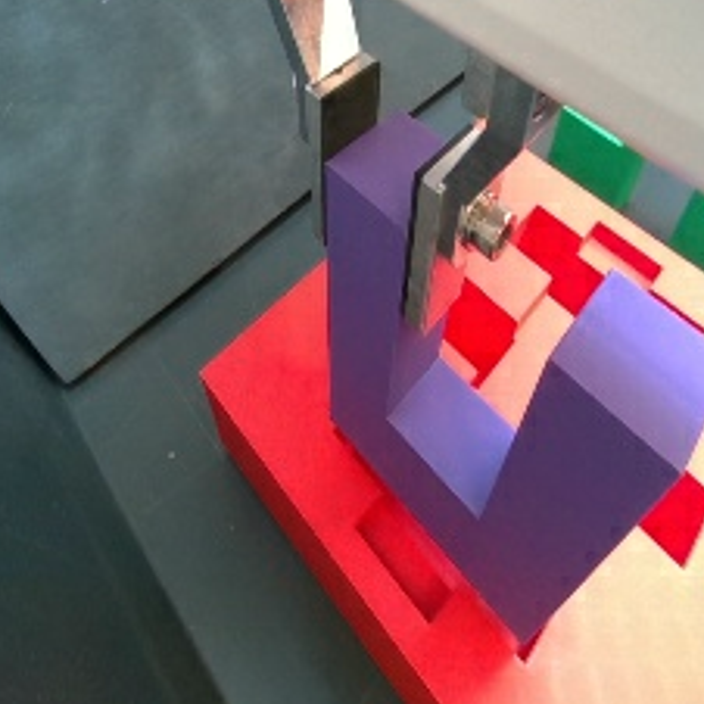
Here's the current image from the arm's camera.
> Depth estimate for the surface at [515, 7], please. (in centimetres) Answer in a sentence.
From where the picture was taken, the surface at [515, 7] is about 6.6 centimeters away.
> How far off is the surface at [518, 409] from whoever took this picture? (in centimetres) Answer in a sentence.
From the lens, the surface at [518, 409] is about 23.7 centimeters away.
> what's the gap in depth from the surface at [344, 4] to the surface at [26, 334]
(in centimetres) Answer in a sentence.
Along the optical axis, the surface at [26, 334] is offset behind the surface at [344, 4] by 15.0 centimeters.
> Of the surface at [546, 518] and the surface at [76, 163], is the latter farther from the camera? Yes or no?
yes
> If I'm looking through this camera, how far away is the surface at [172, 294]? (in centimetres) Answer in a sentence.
The surface at [172, 294] lies at roughly 32.1 centimeters from the camera.
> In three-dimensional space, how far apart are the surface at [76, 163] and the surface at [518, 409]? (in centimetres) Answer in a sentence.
A string stretched from the surface at [76, 163] to the surface at [518, 409] would measure 27.3 centimeters.
